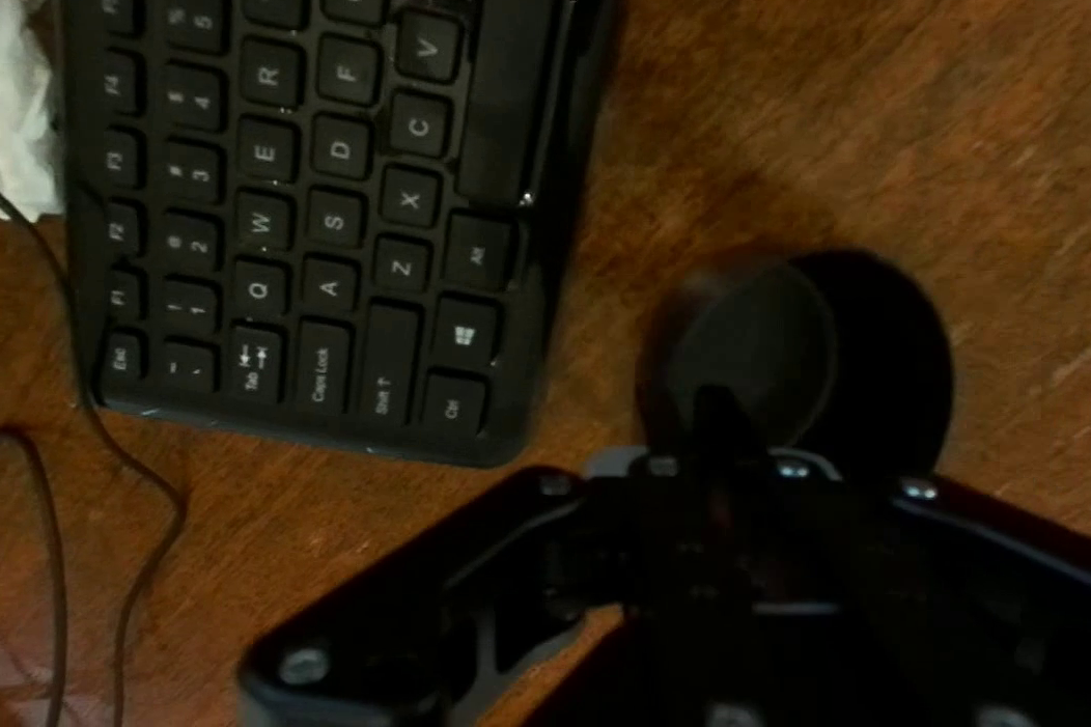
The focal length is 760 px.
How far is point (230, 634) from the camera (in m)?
0.292
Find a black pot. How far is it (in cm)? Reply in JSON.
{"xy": [795, 344], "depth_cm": 21.9}
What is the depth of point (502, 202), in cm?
20.2
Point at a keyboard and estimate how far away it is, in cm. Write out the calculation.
Position in the image: (329, 213)
Edges: (67, 223), (575, 223)
Span in the image = 575 - 67 = 508 px
Real span: about 13.8 cm
Distance = focal length * real span / span in the image = 760 * 13.8 / 508 = 20.6 cm
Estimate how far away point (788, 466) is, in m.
0.128
